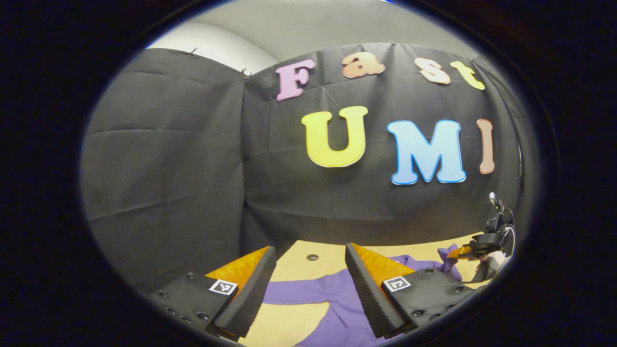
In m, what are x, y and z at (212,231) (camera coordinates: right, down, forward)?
(-0.652, 0.414, 0.840)

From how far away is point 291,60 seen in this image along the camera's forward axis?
96.5 centimetres

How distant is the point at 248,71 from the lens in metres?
1.225

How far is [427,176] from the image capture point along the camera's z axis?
60.3 centimetres

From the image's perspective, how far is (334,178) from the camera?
0.834 meters

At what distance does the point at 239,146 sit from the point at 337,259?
1156 mm

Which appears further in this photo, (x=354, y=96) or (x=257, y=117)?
(x=257, y=117)

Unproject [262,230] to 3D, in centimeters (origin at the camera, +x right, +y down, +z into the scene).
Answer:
(-35.3, 45.9, 108.2)

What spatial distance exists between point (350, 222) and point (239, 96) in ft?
4.860

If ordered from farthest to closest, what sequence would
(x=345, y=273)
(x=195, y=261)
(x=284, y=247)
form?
(x=284, y=247), (x=195, y=261), (x=345, y=273)

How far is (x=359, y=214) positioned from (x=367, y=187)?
0.174 meters

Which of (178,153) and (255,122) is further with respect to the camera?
(255,122)

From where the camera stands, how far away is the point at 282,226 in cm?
99.7

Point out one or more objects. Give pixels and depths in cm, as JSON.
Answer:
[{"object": "garment", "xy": [308, 291], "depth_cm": 43.8}]

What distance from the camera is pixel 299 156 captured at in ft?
3.066

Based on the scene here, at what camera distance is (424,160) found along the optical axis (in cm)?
60.6

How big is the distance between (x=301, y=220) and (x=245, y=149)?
769 millimetres

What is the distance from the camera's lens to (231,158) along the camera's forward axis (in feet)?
3.553
